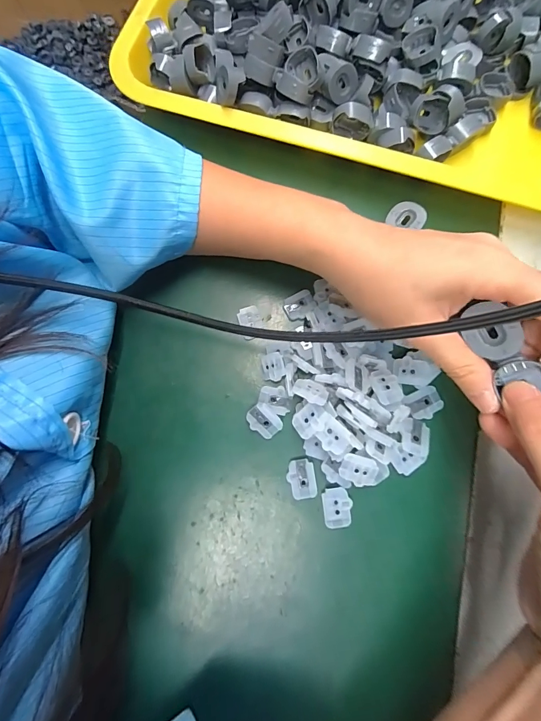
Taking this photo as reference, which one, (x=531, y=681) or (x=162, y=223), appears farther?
(x=162, y=223)

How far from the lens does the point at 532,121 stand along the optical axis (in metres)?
0.257

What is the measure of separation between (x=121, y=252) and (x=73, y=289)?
0.034 m

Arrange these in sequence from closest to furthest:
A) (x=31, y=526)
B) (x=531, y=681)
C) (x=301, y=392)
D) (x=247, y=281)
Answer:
(x=531, y=681), (x=31, y=526), (x=301, y=392), (x=247, y=281)

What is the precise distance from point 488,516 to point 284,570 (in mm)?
126

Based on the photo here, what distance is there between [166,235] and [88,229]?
4.2 cm

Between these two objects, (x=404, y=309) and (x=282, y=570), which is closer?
(x=404, y=309)

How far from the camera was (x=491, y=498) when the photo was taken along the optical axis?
0.249 meters

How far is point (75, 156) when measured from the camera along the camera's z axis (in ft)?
0.631

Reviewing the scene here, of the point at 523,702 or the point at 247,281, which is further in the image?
the point at 247,281

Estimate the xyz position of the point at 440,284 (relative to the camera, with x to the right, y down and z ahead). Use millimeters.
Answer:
(80, -39, 169)

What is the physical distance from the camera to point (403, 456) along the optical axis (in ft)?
0.804

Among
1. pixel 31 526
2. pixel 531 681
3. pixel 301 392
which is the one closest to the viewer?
pixel 531 681

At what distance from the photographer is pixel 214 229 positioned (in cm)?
20.4

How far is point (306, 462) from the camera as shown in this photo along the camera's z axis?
24.7 cm

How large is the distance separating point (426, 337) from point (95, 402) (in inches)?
7.33

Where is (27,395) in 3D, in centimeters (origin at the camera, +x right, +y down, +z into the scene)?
(-11.6, 1.2, 18.3)

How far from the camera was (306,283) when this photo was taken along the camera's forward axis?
10.07 inches

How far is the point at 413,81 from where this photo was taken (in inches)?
9.06

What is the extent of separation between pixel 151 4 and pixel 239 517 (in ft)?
1.286

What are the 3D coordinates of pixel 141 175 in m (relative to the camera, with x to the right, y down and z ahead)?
(-0.074, -0.109, 0.191)

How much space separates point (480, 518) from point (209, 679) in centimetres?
18.0

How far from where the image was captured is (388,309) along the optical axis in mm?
184
